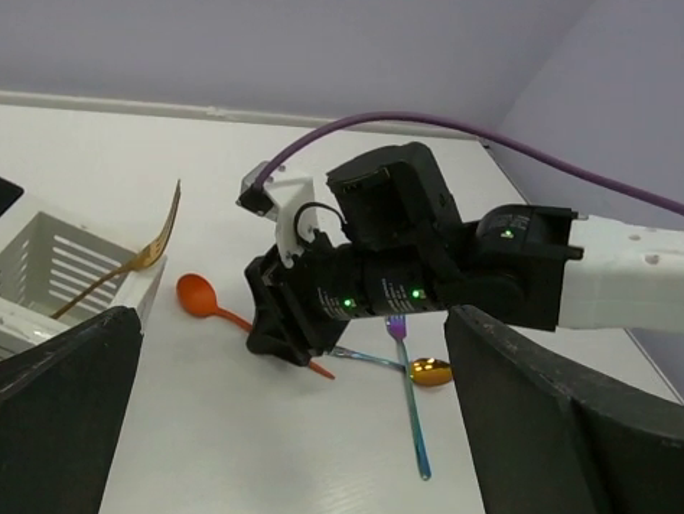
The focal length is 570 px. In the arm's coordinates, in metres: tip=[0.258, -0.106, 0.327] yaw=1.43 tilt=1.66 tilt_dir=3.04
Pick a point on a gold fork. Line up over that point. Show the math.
Gold fork: pixel (152, 251)
Spot straight below the gripper: below the image
Offset right in the image ≈ -0.037 m
Offset up in the image ≈ 0.169 m
Image right, in the arm's axes = (cos(yaw), sin(yaw)) = (cos(1.43), sin(1.43)) = (0.140, 0.990)
Image up, in the arm's axes = (-sin(yaw), cos(yaw)) = (-0.990, 0.140)
Move = offset right × image right + offset up × image up = -0.037 × (0.140, 0.990) + 0.169 × (-0.990, 0.140) = (-0.172, -0.013) m
New position = tip + move = (0.258, -0.106) + (-0.172, -0.013) = (0.086, -0.119) m
Length of the move = √((-0.172)² + (-0.013)²) = 0.172 m
Already lined up (within 0.02 m)? 0.172 ≥ 0.02, so no
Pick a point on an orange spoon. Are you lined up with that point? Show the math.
Orange spoon: pixel (196, 295)
Spot straight below the gripper: below the image
Offset right in the image ≈ 0.013 m
Offset up in the image ≈ 0.249 m
Image right, in the arm's axes = (cos(yaw), sin(yaw)) = (cos(1.43), sin(1.43)) = (0.140, 0.990)
Image up, in the arm's axes = (-sin(yaw), cos(yaw)) = (-0.990, 0.140)
Move = offset right × image right + offset up × image up = 0.013 × (0.140, 0.990) + 0.249 × (-0.990, 0.140) = (-0.245, 0.048) m
New position = tip + move = (0.258, -0.106) + (-0.245, 0.048) = (0.013, -0.058) m
Length of the move = √((-0.245)² + 0.048²) = 0.250 m
Lined up (within 0.02 m)? 0.250 ≥ 0.02, so no
